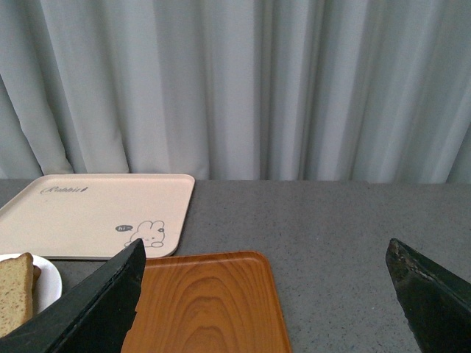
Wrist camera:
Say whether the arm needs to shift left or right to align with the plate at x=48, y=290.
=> Left.
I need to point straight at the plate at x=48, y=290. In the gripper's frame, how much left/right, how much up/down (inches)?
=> 10.6 inches left, 10.5 inches down.
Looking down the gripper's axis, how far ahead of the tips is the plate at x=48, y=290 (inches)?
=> 7.7 inches.
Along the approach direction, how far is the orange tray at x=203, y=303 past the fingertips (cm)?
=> 18.9 centimetres.
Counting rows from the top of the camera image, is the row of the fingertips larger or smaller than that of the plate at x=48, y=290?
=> Smaller.
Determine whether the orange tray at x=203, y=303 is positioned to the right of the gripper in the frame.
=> No.
